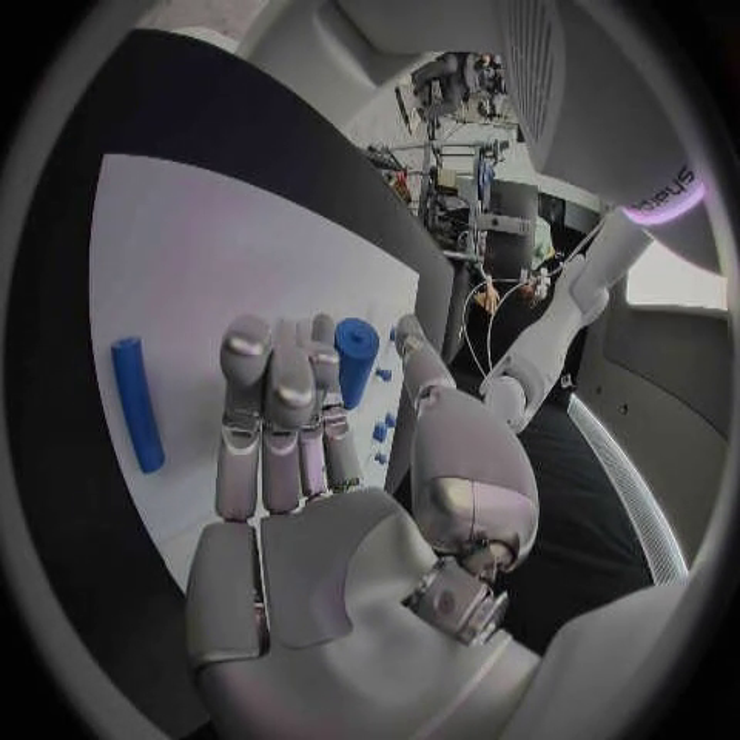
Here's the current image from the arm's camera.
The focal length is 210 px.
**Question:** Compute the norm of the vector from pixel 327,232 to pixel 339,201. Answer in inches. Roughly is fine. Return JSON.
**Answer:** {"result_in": 1}

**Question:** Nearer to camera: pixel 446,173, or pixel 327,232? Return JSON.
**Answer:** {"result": "pixel 327,232"}

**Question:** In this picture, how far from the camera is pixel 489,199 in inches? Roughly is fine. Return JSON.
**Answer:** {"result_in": 40}

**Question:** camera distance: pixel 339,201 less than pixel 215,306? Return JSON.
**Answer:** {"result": false}

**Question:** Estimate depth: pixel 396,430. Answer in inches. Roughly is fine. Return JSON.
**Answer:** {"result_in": 17}

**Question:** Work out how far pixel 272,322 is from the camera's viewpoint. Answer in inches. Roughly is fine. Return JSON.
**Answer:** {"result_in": 5}

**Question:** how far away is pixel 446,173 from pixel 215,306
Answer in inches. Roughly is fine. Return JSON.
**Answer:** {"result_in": 57}

